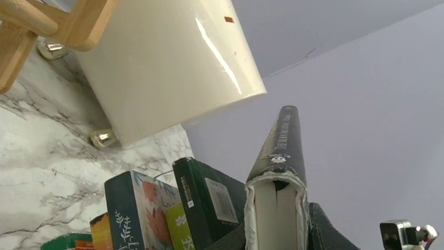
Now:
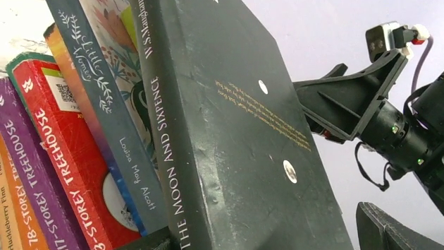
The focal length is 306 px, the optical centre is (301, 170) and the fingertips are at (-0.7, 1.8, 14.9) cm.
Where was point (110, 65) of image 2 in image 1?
out of view
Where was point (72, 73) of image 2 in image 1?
out of view
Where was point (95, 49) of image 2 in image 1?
[139, 249]
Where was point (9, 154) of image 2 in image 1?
out of view
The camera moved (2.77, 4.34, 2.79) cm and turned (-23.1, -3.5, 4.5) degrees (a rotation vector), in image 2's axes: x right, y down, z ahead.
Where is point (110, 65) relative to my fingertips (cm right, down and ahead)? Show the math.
Match in image 1: out of view, so can't triangulate
Estimated depth ≈ 16.2 cm
Right of the camera ≈ -10.3 cm
Down from the camera ≈ -5.6 cm
From the fingertips = (right, down, depth) - fingertips = (-10.3, -5.6, 16.2) - (-0.7, 1.8, 14.9) = (-9.6, -7.4, 1.3) cm
If I closed now, would that point be between the fingertips? no
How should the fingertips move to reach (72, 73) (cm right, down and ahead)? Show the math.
Match in image 1: out of view, so can't triangulate
Estimated depth ≈ 18.5 cm
Right of the camera ≈ -14.1 cm
Down from the camera ≈ -5.9 cm
From the fingertips = (right, down, depth) - fingertips = (-14.1, -5.9, 18.5) - (-0.7, 1.8, 14.9) = (-13.4, -7.7, 3.6) cm
If I closed now, would that point be between the fingertips? no
